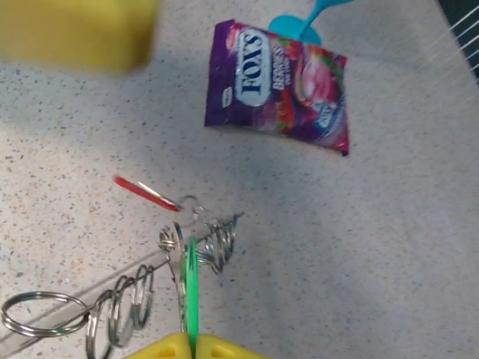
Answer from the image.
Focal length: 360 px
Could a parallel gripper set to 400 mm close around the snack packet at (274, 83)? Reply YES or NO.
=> YES
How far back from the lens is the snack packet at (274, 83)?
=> Looking through the camera, the snack packet at (274, 83) is about 363 mm away.
